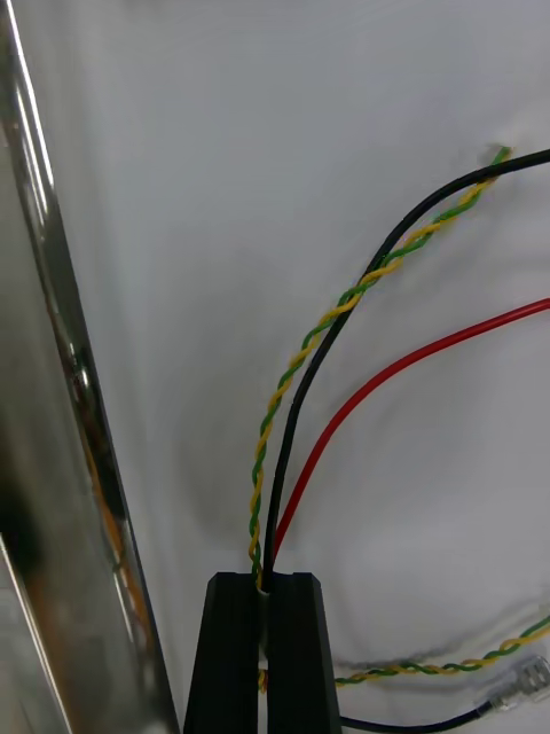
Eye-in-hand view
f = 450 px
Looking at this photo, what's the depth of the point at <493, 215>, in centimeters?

Around 8.3 cm.

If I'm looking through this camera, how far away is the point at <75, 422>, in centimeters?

Approximately 10.2 cm.

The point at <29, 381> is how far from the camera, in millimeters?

The depth is 92 mm.

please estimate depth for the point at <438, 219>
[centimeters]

It's about 8.4 cm away.

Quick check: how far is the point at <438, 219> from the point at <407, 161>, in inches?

0.5 in or so.

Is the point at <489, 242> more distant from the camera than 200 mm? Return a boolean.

False

